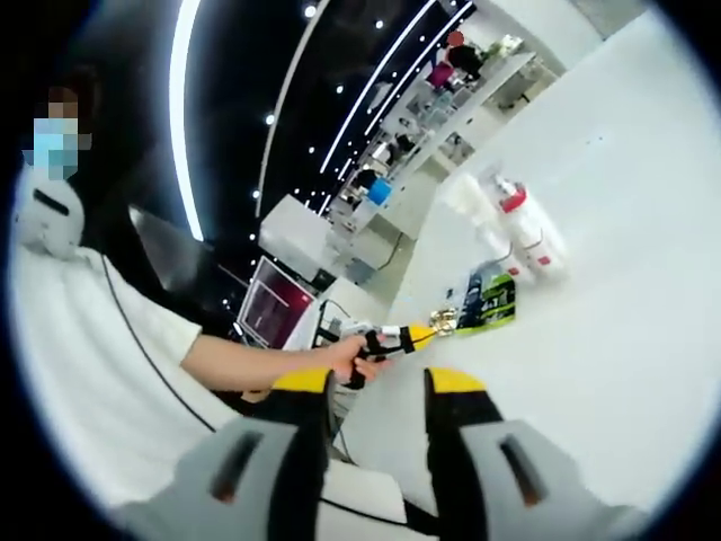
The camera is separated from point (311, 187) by 535.4 centimeters.
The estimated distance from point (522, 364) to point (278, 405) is 27.6 centimeters.
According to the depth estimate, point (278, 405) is 7.2 centimeters from the camera.
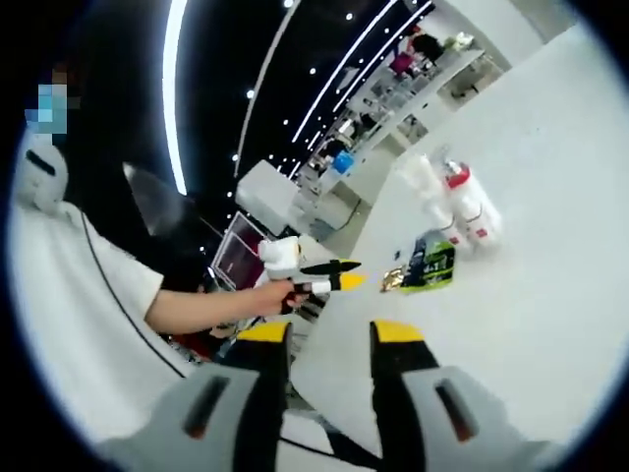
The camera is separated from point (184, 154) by 247.9 centimeters.
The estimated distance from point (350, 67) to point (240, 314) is 644.8 centimeters.
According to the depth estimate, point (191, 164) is 280.9 centimeters from the camera.
